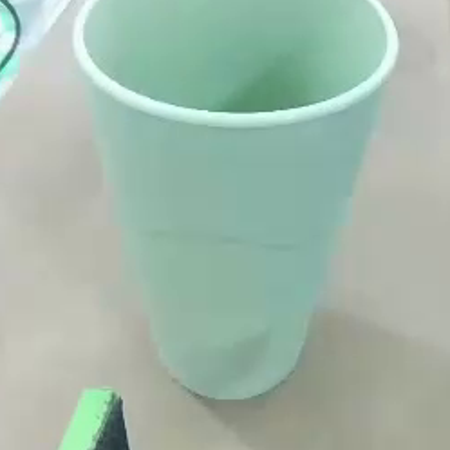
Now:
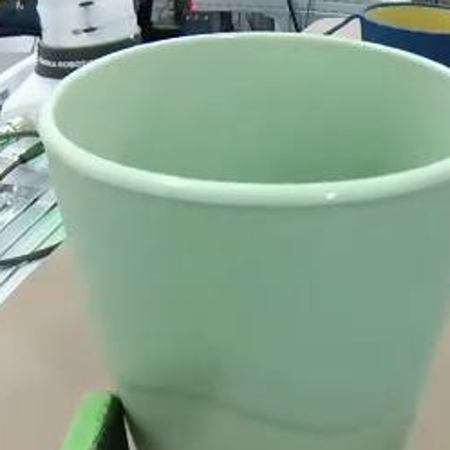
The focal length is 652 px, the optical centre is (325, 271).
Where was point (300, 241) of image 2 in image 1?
[287, 131]
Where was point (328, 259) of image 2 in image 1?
[302, 139]
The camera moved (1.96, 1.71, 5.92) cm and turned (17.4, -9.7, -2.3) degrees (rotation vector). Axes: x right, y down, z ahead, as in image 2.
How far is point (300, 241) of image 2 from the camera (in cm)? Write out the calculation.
In image 1: (287, 131)
Lens distortion: small
Without the rotation = (287, 131) rotated by (-17.4, 9.7, 2.3) degrees = (400, 332)
Disparity in x = 400 - 300 = 100 px
Pixels from centre = 400 - 325 = 75 px
Depth = (focal length · move right - pixels from centre · move ahead) / disparity = (652 · 1.96 - 75 · 5.92) / 100 = (1277.92 - 444) / 100 = 833.92 / 100 = 8.3 cm
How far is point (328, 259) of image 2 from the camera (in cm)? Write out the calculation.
In image 1: (302, 139)
Lens distortion: small
Without the rotation = (302, 139) rotated by (-17.4, 9.7, 2.3) degrees = (415, 341)
Disparity in x = 415 - 328 = 87 px
Pixels from centre = 415 - 325 = 90 px
Depth = (focal length · move right - pixels from centre · move ahead) / disparity = (652 · 1.96 - 90 · 5.92) / 87 = (1277.92 - 532.8) / 87 = 745.12 / 87 = 8.6 cm
